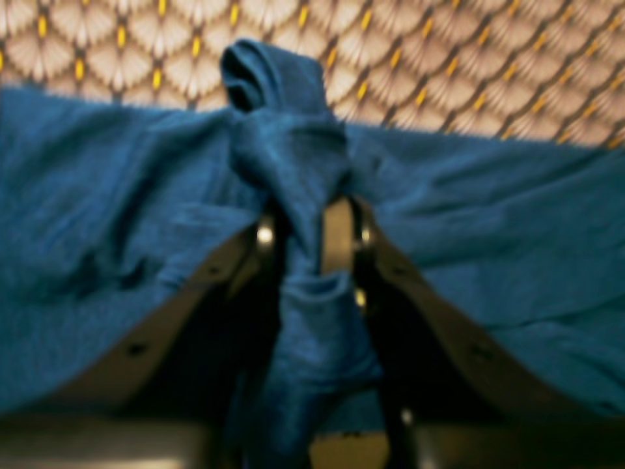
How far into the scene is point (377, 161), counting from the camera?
about 20.3 cm
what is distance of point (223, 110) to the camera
about 17.3 cm
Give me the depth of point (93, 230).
about 16.6 cm
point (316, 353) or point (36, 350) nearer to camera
point (316, 353)
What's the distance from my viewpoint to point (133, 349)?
about 6.4 cm
